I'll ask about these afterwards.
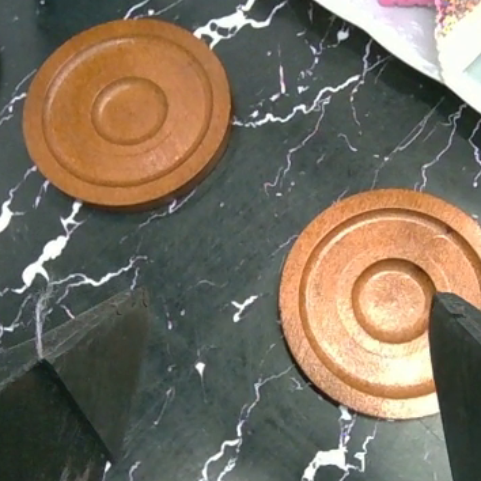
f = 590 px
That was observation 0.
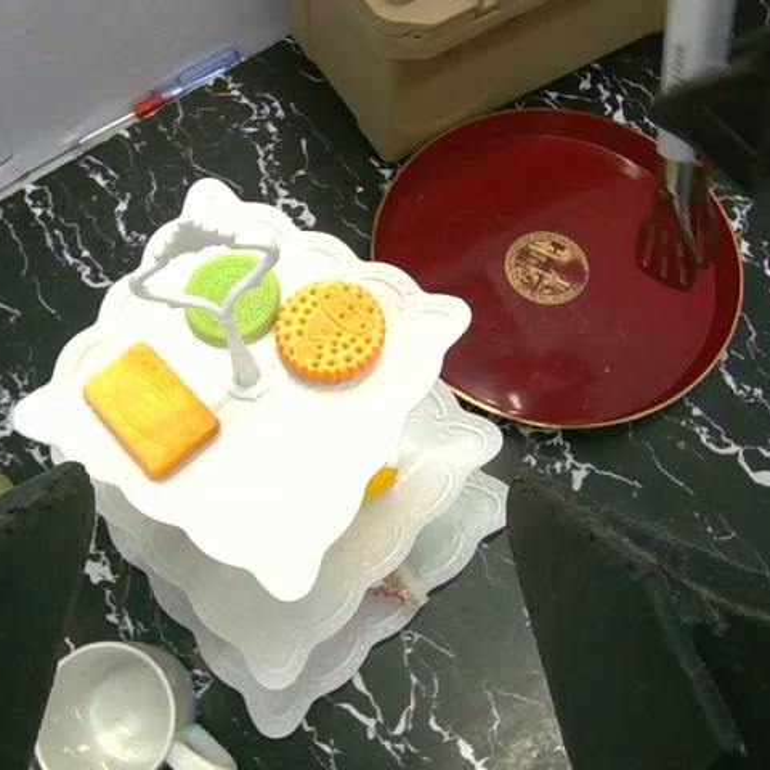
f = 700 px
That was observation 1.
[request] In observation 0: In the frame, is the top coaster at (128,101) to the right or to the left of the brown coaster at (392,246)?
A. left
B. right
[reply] A
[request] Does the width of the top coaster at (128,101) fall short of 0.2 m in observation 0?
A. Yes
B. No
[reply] A
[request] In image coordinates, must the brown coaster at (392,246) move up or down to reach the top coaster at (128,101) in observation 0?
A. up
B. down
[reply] A
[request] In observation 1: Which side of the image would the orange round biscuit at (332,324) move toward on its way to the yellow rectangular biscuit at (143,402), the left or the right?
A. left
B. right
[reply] A
